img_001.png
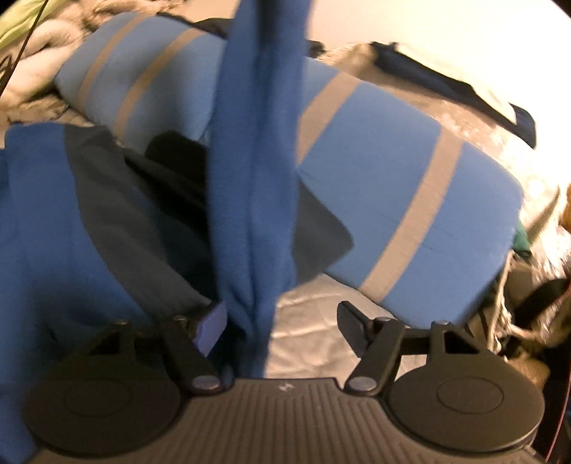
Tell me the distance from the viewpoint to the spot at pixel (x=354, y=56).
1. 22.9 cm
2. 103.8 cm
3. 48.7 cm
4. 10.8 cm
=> 3
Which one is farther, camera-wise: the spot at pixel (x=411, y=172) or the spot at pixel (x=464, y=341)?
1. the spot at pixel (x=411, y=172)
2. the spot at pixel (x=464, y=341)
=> 1
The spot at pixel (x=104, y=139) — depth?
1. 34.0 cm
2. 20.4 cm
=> 1
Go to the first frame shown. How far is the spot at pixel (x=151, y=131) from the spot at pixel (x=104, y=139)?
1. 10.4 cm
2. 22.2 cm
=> 1
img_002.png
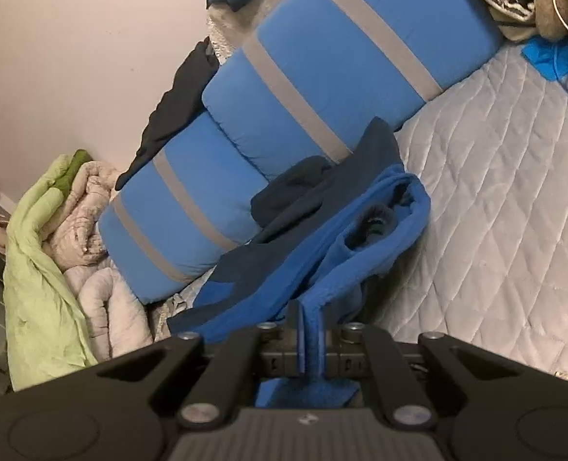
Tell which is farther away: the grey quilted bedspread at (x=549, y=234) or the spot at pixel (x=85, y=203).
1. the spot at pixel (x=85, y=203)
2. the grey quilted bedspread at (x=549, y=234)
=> 1
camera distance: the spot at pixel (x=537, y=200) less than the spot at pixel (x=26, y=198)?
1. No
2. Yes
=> 2
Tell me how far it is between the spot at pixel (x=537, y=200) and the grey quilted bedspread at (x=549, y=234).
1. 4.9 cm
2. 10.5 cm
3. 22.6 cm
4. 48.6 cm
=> 1
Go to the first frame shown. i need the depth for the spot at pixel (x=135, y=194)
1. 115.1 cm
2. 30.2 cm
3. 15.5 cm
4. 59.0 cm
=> 2
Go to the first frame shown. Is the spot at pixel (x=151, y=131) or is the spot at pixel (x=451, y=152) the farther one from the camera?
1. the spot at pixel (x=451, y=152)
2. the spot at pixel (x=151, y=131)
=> 2
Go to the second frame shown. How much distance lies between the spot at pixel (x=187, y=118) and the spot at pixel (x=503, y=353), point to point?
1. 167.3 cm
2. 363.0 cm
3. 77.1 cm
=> 3
